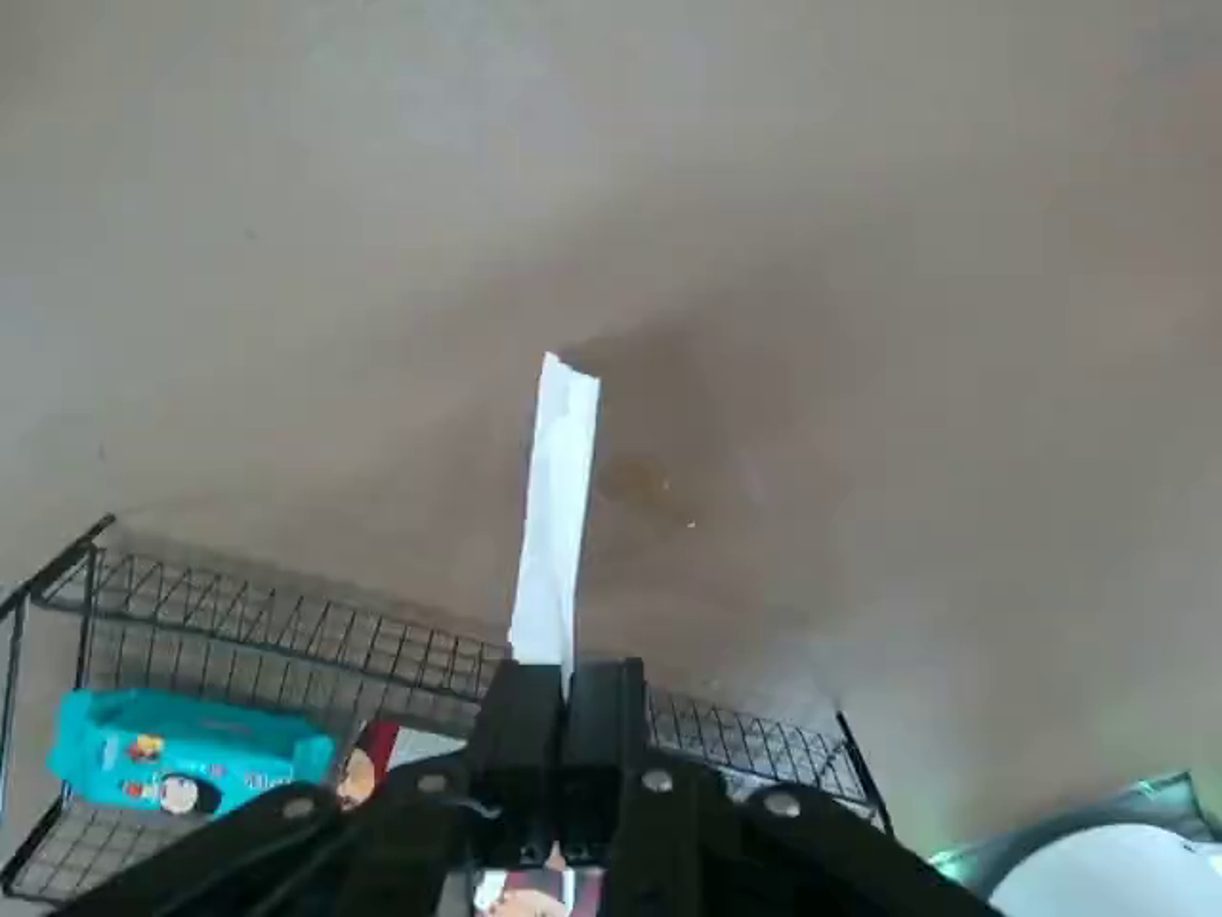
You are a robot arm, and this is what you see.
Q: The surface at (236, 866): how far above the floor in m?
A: 0.261 meters
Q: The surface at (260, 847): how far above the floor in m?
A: 0.259 meters
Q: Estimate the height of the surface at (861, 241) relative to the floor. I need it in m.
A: 0.000 meters
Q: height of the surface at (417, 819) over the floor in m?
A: 0.254 meters
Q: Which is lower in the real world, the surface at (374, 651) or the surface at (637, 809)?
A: the surface at (374, 651)
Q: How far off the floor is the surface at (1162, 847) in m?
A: 0.026 meters
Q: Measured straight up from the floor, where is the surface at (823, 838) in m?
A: 0.258 meters
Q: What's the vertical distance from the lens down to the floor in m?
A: 0.321 meters
